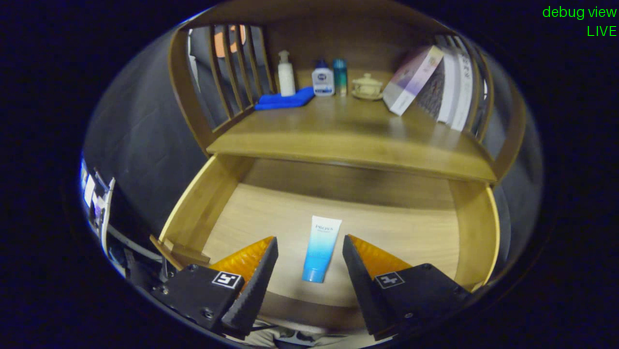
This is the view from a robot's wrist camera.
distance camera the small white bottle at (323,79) 353 millimeters
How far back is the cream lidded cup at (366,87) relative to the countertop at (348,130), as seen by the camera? 80 millimeters
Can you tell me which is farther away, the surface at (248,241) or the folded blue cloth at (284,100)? the folded blue cloth at (284,100)
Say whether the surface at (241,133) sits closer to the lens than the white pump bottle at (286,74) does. yes
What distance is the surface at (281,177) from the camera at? 334 millimeters
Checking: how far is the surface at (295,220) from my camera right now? 258 millimeters
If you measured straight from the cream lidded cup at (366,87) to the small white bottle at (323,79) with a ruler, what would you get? 129 millimeters
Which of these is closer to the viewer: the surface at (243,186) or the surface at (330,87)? the surface at (243,186)
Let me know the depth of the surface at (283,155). 207 millimeters
